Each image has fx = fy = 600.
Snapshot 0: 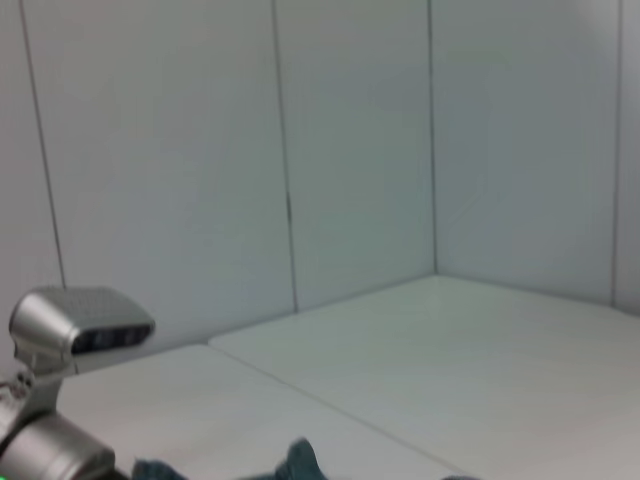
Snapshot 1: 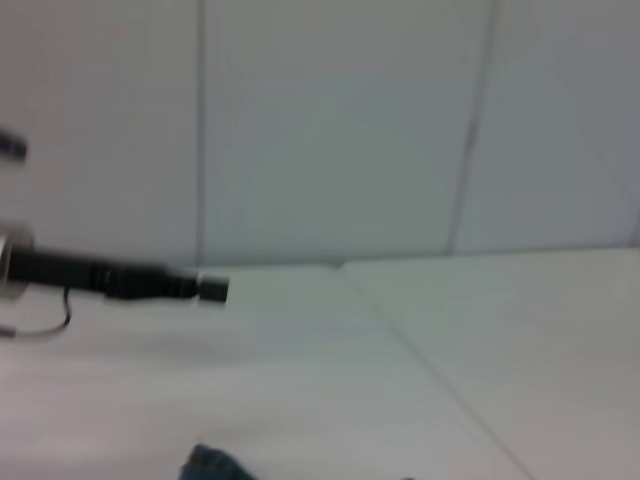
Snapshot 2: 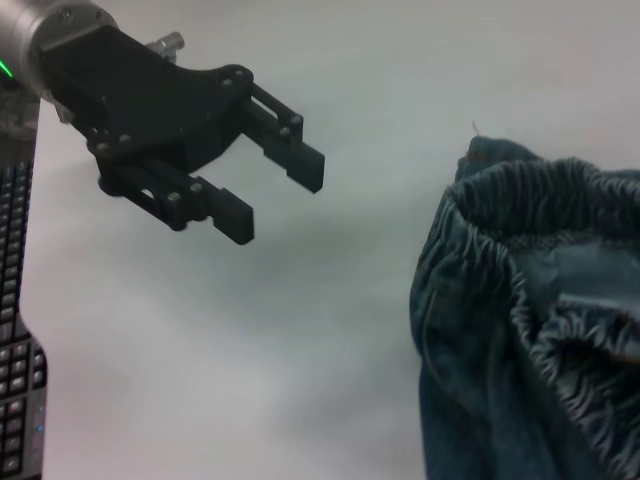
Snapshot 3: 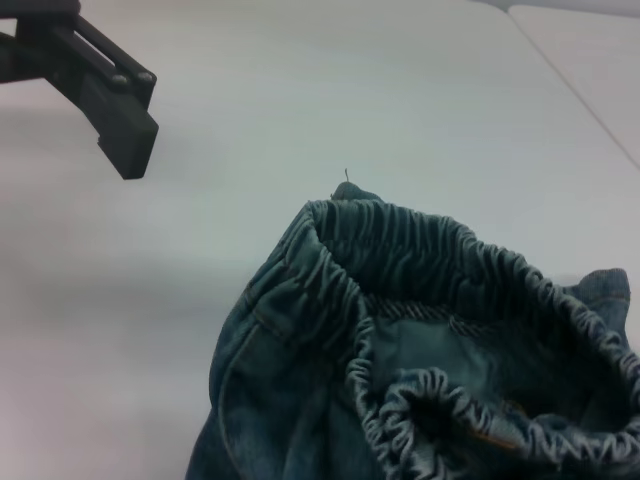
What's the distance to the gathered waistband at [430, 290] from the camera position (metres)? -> about 0.27 m
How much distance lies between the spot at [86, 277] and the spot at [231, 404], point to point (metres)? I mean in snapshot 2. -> about 0.16 m
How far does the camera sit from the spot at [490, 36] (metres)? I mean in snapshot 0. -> about 1.08 m
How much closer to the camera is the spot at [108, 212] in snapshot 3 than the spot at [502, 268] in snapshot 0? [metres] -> 0.81 m
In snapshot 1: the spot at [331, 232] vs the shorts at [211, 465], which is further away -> the spot at [331, 232]
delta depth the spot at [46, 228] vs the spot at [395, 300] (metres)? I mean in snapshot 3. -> about 0.05 m
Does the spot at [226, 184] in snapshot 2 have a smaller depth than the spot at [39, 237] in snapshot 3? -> no
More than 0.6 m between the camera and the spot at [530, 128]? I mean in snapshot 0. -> yes
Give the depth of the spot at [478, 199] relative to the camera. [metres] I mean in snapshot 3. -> about 0.41 m
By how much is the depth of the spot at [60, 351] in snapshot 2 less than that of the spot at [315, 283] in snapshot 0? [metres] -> 0.70 m
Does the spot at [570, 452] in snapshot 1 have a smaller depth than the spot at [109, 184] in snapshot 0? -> yes
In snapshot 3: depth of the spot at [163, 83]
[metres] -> about 0.45 m
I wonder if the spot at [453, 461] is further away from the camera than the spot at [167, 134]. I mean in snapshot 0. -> no
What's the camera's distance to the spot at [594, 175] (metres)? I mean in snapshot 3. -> about 0.45 m
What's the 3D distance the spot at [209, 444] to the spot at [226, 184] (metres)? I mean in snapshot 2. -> about 0.19 m
